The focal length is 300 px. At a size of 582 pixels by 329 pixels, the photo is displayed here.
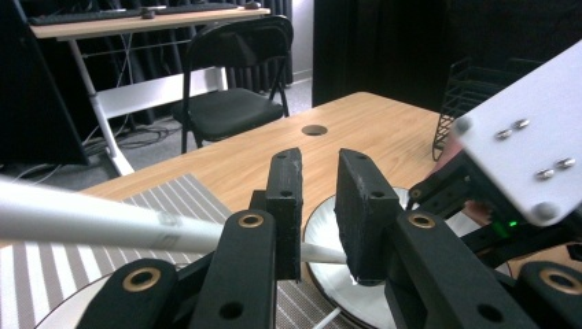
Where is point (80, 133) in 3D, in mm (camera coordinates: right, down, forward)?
(-1184, -177, 1661)

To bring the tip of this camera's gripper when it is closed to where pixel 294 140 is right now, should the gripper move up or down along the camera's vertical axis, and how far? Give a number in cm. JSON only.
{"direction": "up", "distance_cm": 5.2}

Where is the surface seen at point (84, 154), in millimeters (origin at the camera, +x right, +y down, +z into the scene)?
(-1020, -54, 1459)

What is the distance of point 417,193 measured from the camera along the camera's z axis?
0.194 m

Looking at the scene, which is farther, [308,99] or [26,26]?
[308,99]

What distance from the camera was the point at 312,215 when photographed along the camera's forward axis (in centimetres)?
30.8

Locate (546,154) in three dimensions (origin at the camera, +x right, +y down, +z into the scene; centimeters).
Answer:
(10.1, -0.4, 11.6)

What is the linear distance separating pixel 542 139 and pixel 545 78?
27 mm

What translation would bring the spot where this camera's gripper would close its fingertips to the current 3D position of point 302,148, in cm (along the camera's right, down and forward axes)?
(1.0, -3.6, 40.3)

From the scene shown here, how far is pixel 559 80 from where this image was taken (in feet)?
0.399

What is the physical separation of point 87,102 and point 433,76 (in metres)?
1.815

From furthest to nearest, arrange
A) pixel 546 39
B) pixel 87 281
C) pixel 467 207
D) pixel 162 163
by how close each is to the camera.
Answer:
pixel 546 39 → pixel 162 163 → pixel 87 281 → pixel 467 207

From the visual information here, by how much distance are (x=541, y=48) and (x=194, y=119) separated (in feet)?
4.242

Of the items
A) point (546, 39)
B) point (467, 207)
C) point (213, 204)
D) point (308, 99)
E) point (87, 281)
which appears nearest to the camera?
point (467, 207)

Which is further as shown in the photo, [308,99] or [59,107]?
[308,99]

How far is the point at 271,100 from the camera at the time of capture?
125.9 centimetres

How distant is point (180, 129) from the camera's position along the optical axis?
207.6cm

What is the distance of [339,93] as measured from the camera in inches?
65.07

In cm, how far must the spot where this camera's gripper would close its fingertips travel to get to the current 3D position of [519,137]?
8.8

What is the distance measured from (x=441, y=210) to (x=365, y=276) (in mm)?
132

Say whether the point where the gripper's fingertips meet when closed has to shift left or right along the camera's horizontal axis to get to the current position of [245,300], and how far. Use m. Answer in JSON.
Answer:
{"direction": "left", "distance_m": 0.017}

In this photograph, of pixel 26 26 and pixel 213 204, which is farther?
pixel 26 26

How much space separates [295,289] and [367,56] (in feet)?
5.070

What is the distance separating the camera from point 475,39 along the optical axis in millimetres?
1224

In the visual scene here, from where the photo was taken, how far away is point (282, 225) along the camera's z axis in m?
0.078

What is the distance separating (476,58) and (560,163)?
54.80 inches

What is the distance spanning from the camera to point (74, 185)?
1544 millimetres
